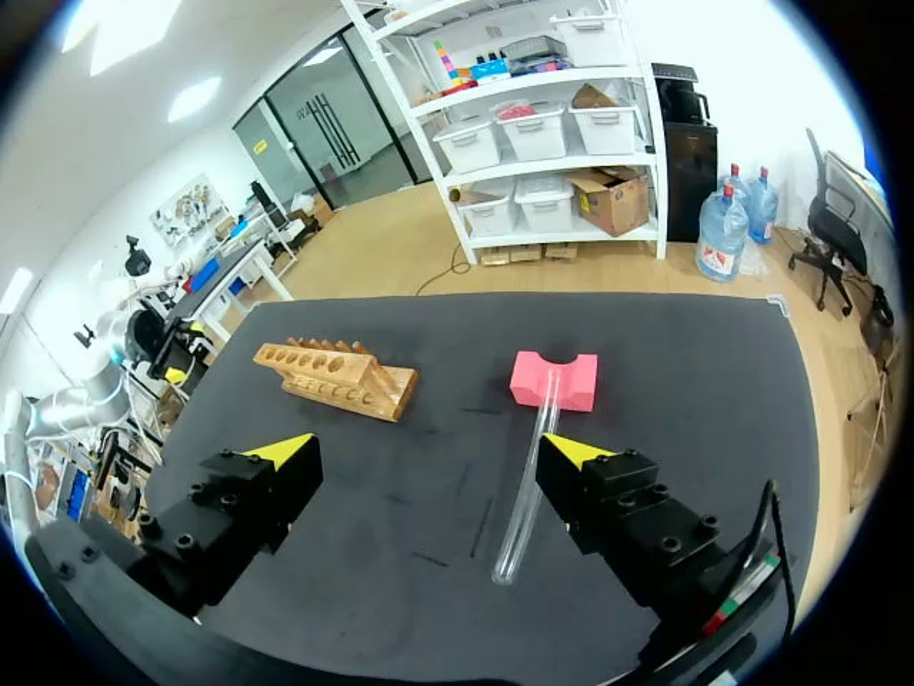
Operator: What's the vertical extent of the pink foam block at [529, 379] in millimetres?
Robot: 41
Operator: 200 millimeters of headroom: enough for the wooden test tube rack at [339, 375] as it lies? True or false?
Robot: true
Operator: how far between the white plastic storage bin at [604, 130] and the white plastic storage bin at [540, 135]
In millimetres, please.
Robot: 291
